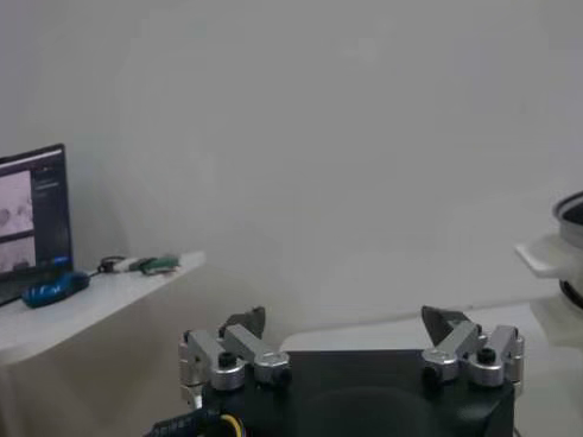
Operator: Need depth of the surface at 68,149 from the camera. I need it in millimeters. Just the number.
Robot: 871
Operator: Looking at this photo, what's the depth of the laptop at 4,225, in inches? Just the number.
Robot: 30.4
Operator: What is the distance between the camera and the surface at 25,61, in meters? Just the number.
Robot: 0.865
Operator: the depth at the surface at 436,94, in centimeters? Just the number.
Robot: 64.6
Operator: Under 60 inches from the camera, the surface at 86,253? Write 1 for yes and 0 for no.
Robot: 1
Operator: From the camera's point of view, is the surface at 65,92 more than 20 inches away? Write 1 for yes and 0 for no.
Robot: 1
